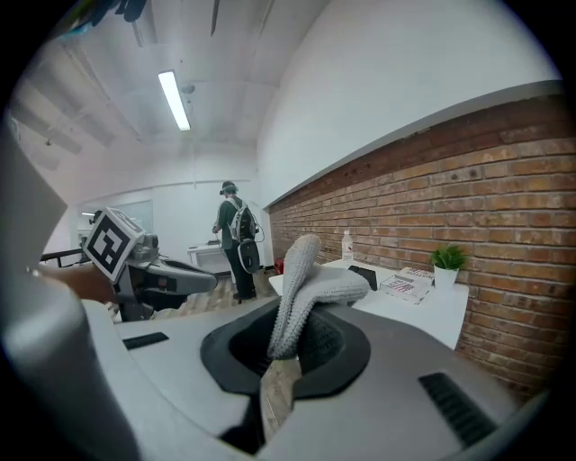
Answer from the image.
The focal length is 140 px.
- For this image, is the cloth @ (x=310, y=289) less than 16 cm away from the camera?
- Yes
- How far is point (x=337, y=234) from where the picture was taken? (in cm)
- Depth: 106.7 cm.
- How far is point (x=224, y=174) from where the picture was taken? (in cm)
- Approximately 283.6 cm.
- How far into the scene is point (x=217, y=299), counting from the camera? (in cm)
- Its depth is about 187.3 cm.
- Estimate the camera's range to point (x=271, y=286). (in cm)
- Maybe 222.9 cm.
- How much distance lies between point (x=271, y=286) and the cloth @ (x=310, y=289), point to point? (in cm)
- Just about 236.2 cm.
